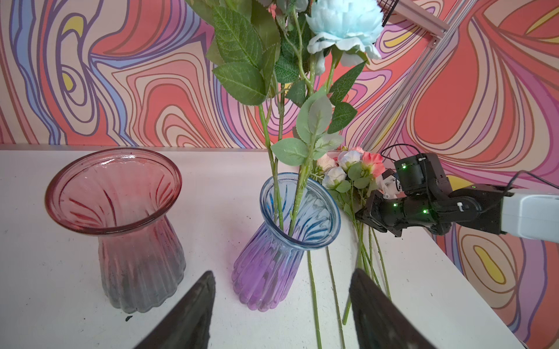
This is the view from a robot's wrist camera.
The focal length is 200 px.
(1) Which way should I slide the crop box to centre the vase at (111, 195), right or left?
Solution: left
(2) Would nudging the camera rightward bring the vase closer to the middle of the view?
Solution: no
